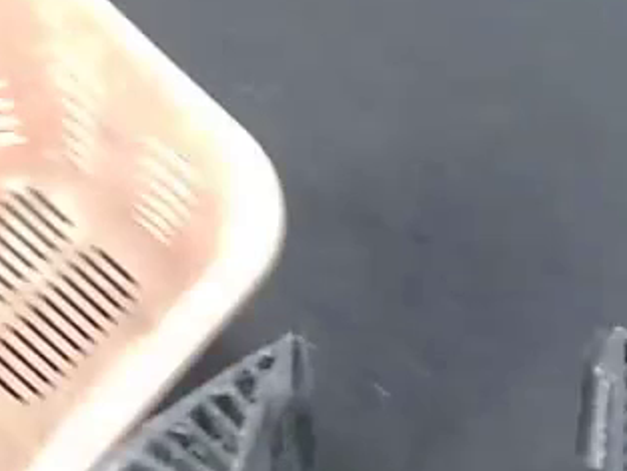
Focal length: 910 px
How far away from the viewer does the point at (333, 117) sit?
A. 33 cm
B. 21 cm
A.
Distance of the point at (87, 177) relative to the point at (313, 1)?
A. 12 cm
B. 6 cm
A.
How far is the point at (329, 115) away from the point at (271, 335)?
A. 2 cm
B. 9 cm
C. 1 cm
D. 4 cm
B.
Is the separation between the point at (505, 117) and the camera under 20 cm?
A. No
B. Yes
A.
